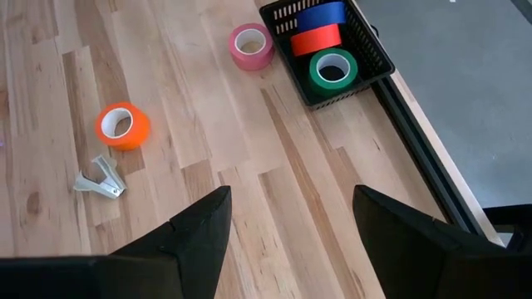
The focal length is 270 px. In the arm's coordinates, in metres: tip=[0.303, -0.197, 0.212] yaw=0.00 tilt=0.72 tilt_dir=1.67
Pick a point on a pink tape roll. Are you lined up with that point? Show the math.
Pink tape roll: pixel (250, 32)
Going straight down, the gripper lands at: (295, 230)
Offset right in the image ≈ -0.056 m
Offset up in the image ≈ 0.266 m
Image right, in the arm's axes = (cos(yaw), sin(yaw)) = (cos(0.00), sin(0.00)) = (1.000, 0.000)
Image up, in the arm's axes = (-sin(yaw), cos(yaw)) = (0.000, 1.000)
Move = offset right × image right + offset up × image up = -0.056 × (1.000, 0.000) + 0.266 × (0.000, 1.000) = (-0.056, 0.266) m
Target = tip + move = (0.303, -0.197) + (-0.056, 0.266) = (0.247, 0.069) m
Length of the move = √((-0.056)² + 0.266²) = 0.272 m
Lined up (within 0.02 m)? 0.272 ≥ 0.02, so no
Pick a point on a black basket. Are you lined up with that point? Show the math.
Black basket: pixel (361, 42)
Going straight down, the gripper lands at: (295, 230)
Offset right in the image ≈ 0.090 m
Offset up in the image ≈ 0.228 m
Image right, in the arm's axes = (cos(yaw), sin(yaw)) = (cos(0.00), sin(0.00)) = (1.000, 0.000)
Image up, in the arm's axes = (-sin(yaw), cos(yaw)) = (0.000, 1.000)
Move = offset right × image right + offset up × image up = 0.090 × (1.000, 0.000) + 0.228 × (0.000, 1.000) = (0.090, 0.228) m
Target = tip + move = (0.303, -0.197) + (0.090, 0.228) = (0.393, 0.031) m
Length of the move = √(0.090² + 0.228²) = 0.245 m
Lined up (within 0.02 m)? 0.245 ≥ 0.02, so no
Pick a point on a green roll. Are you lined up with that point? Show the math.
Green roll: pixel (331, 57)
Going straight down, the gripper lands at: (295, 230)
Offset right in the image ≈ 0.052 m
Offset up in the image ≈ 0.215 m
Image right, in the arm's axes = (cos(yaw), sin(yaw)) = (cos(0.00), sin(0.00)) = (1.000, 0.000)
Image up, in the arm's axes = (-sin(yaw), cos(yaw)) = (0.000, 1.000)
Move = offset right × image right + offset up × image up = 0.052 × (1.000, 0.000) + 0.215 × (0.000, 1.000) = (0.052, 0.215) m
Target = tip + move = (0.303, -0.197) + (0.052, 0.215) = (0.355, 0.018) m
Length of the move = √(0.052² + 0.215²) = 0.221 m
Lined up (within 0.02 m)? 0.221 ≥ 0.02, so no
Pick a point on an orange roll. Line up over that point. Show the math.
Orange roll: pixel (126, 141)
Going straight down, the gripper lands at: (295, 230)
Offset right in the image ≈ -0.212 m
Offset up in the image ≈ 0.107 m
Image right, in the arm's axes = (cos(yaw), sin(yaw)) = (cos(0.00), sin(0.00)) = (1.000, 0.000)
Image up, in the arm's axes = (-sin(yaw), cos(yaw)) = (0.000, 1.000)
Move = offset right × image right + offset up × image up = -0.212 × (1.000, 0.000) + 0.107 × (0.000, 1.000) = (-0.212, 0.107) m
Target = tip + move = (0.303, -0.197) + (-0.212, 0.107) = (0.091, -0.090) m
Length of the move = √((-0.212)² + 0.107²) = 0.237 m
Lined up before the move (within 0.02 m)? 0.237 ≥ 0.02, so no
